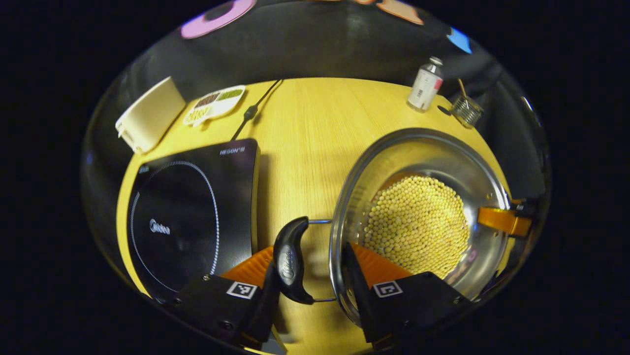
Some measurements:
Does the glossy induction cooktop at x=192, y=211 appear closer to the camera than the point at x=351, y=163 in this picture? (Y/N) Y.
